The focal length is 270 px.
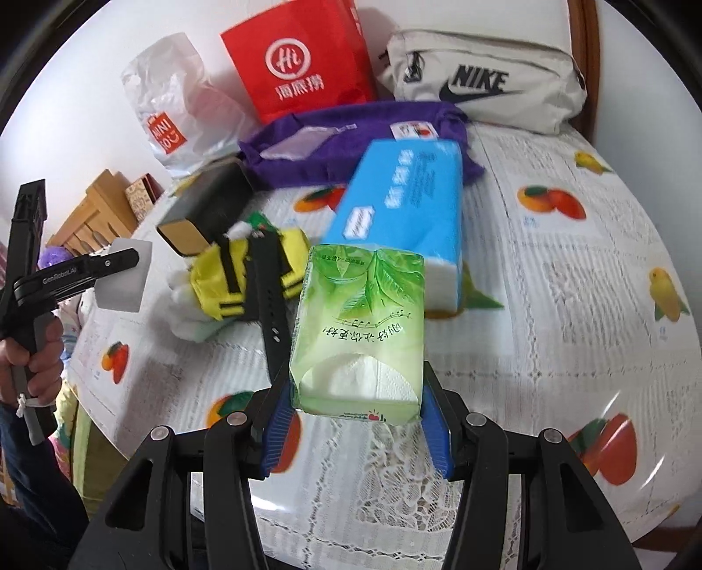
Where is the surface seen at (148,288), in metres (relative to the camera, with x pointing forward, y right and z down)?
(0.291, -0.286, -0.014)

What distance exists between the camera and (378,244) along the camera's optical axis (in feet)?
0.512

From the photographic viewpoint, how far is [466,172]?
255mm

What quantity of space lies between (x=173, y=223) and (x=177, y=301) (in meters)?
0.128

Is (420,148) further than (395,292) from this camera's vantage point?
Yes

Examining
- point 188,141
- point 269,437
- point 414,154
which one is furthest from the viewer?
point 188,141

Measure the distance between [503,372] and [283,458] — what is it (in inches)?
6.00

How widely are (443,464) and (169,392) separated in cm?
24.1

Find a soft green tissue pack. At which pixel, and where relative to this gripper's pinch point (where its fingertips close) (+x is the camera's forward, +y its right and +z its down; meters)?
[360,329], offset (-0.020, 0.000, -0.024)

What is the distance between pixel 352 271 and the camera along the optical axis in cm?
12.2

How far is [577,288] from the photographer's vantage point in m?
0.164

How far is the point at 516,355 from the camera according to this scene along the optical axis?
152 millimetres

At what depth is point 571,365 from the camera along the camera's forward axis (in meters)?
0.136

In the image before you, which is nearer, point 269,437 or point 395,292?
point 269,437

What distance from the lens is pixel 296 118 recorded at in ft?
1.382

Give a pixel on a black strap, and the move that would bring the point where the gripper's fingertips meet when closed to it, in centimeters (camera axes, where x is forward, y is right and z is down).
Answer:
(268,303), offset (6.8, -6.8, -3.3)

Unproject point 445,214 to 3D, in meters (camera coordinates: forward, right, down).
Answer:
(0.158, 0.055, -0.053)

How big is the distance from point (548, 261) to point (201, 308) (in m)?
0.289

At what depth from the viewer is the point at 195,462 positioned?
6.0 cm
